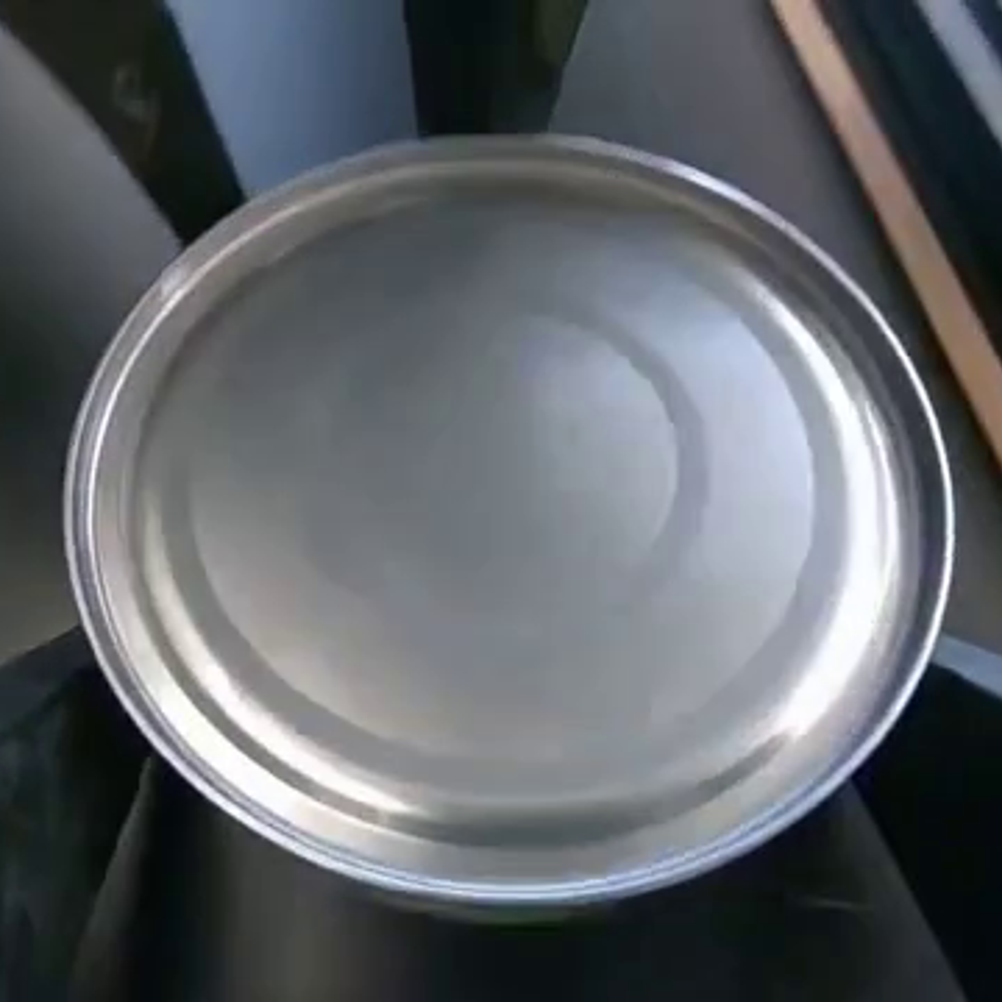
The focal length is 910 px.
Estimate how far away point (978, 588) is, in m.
0.126
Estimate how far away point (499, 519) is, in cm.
9.0
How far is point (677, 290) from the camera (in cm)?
9.6
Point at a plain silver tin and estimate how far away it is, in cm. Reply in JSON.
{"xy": [513, 513], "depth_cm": 9.1}
